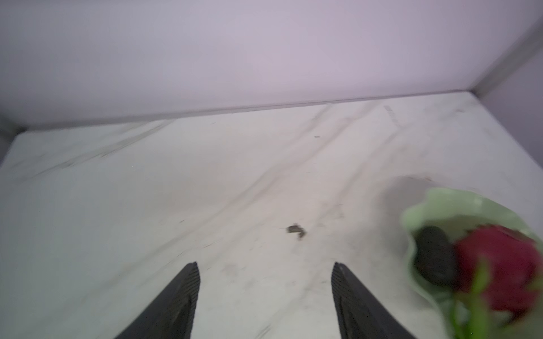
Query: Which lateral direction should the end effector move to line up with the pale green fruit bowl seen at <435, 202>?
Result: right
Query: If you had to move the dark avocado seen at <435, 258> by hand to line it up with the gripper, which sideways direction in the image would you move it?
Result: left
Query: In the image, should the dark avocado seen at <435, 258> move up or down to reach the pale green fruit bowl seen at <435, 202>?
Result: up
